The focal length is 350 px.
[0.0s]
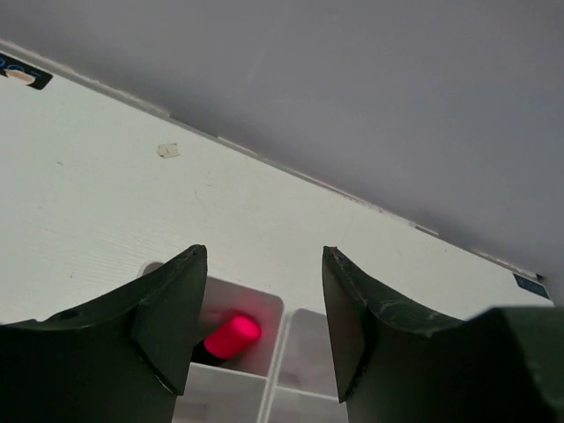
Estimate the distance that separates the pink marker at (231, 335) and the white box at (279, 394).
0.049 m
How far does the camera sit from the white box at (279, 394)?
0.228 m
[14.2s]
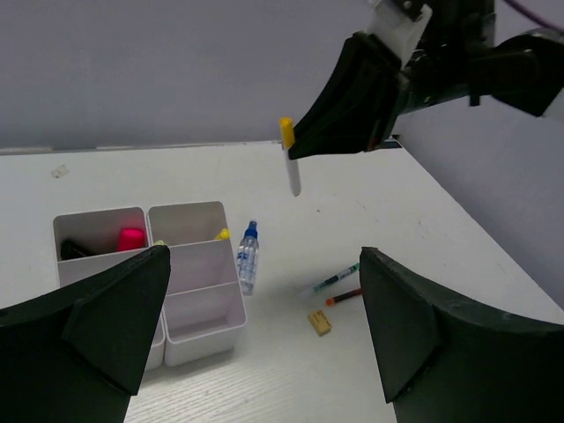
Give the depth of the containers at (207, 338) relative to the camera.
0.399 m
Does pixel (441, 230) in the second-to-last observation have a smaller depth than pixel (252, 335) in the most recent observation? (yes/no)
no
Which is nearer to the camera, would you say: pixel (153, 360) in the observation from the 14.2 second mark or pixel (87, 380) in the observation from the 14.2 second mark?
pixel (87, 380) in the observation from the 14.2 second mark
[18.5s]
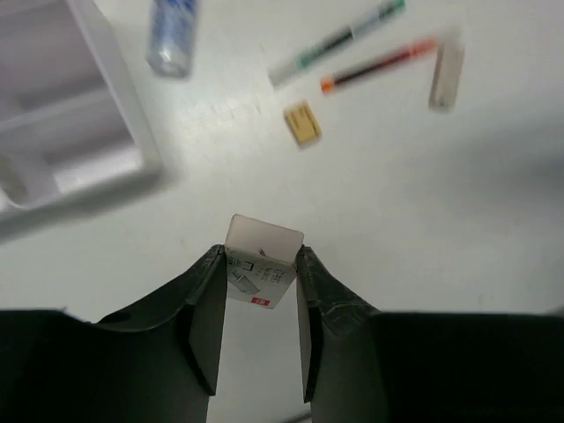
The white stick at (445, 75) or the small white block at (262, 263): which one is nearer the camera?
the small white block
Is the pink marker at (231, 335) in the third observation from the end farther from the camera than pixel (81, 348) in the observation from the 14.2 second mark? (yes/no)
yes
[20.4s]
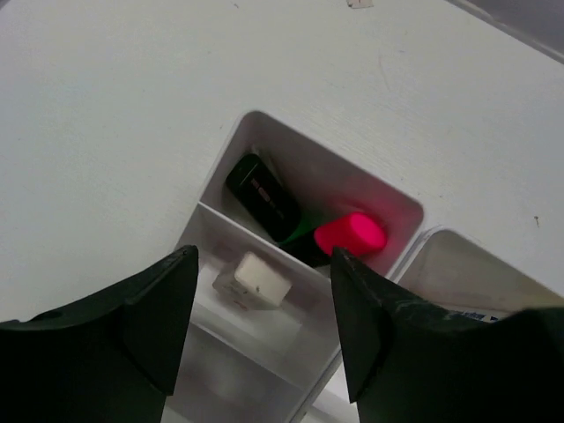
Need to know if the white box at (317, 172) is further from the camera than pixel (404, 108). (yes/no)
no
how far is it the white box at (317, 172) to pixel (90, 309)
0.125 m
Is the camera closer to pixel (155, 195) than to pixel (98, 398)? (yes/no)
no
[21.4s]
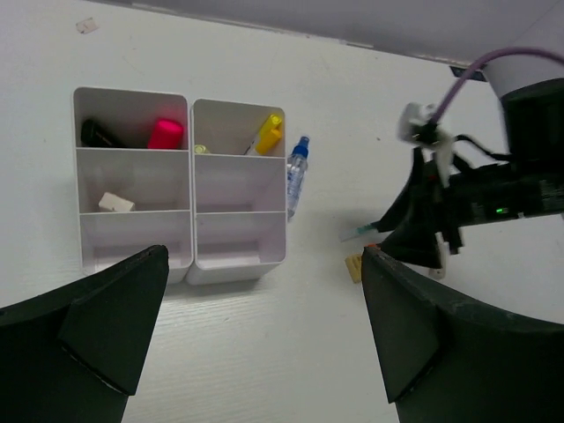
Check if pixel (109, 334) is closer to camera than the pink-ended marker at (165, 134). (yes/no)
yes
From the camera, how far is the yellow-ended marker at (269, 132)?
0.360 m
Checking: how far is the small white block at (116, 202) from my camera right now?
0.333 m
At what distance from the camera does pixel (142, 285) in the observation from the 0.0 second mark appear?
0.097 m
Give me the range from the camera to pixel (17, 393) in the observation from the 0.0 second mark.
0.047 m
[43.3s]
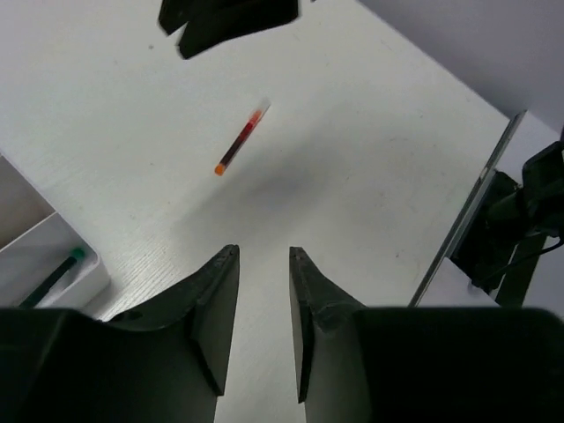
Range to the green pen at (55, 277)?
0.301 m
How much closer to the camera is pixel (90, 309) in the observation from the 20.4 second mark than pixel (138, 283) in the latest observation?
0.271 m
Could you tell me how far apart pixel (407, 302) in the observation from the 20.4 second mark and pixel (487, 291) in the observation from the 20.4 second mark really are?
0.121 m
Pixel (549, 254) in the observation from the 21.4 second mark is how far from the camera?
0.615 m
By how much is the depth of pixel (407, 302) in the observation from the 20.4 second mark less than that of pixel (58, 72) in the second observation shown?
0.474 m
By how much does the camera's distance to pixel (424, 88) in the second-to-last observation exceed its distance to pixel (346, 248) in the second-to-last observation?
0.225 m
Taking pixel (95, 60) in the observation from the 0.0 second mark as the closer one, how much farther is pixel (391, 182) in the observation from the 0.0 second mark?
0.141 m
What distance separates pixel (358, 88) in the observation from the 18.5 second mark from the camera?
0.320 m
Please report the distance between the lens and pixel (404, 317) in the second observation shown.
0.096 m
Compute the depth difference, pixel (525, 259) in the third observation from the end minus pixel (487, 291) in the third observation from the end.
0.115 m
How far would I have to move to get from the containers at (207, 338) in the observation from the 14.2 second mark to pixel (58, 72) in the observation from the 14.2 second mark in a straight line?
0.493 m
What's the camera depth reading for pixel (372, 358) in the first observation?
0.070 m
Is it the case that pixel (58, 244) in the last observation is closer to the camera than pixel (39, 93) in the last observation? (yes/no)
yes
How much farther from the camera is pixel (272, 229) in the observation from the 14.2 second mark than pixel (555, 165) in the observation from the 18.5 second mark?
0.277 m
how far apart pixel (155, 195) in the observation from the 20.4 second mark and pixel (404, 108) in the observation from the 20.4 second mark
0.234 m
